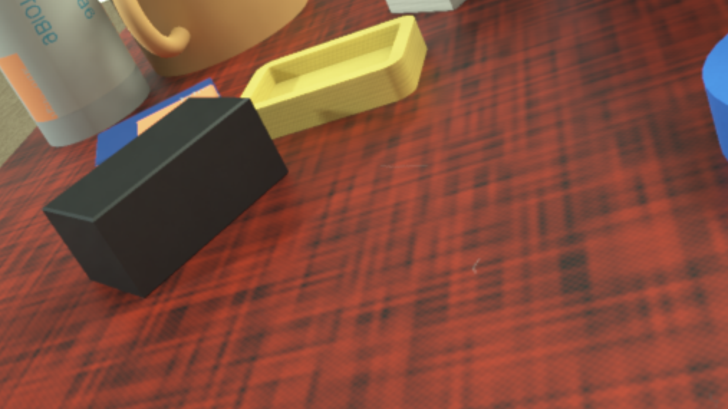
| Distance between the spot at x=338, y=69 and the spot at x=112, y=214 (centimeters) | 12.8 centimetres |
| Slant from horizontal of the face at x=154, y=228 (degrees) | 90° |
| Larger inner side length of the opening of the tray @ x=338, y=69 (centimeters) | 6.0 centimetres |
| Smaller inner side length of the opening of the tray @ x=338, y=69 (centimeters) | 3.5 centimetres |
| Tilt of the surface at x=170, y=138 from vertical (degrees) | 90° |
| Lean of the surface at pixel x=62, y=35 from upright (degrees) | 0° |
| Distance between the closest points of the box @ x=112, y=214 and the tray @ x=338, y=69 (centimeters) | 1.5 centimetres |
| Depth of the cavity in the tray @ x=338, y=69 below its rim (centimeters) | 0.8 centimetres |
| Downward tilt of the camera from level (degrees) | 28° |
